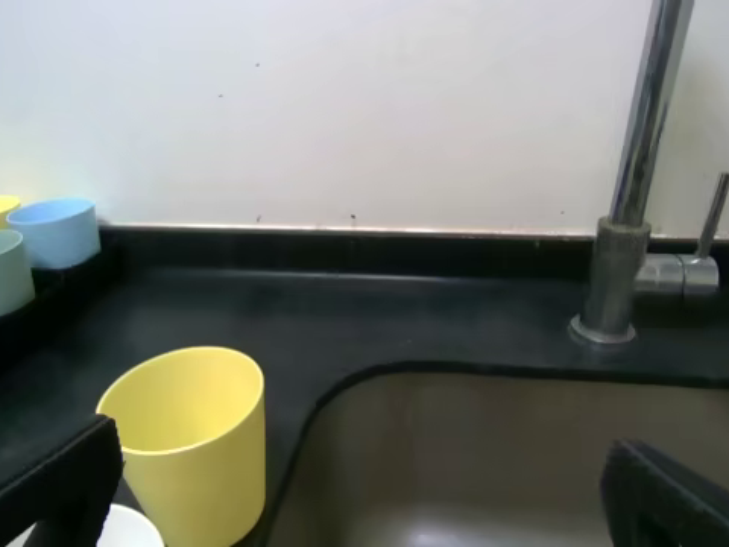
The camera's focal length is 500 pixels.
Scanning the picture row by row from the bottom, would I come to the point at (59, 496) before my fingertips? yes
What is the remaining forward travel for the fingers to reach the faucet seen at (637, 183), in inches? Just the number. 10.5
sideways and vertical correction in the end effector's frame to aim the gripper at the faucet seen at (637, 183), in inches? right: 7.4, down: 1.2
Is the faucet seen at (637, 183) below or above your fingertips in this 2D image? above
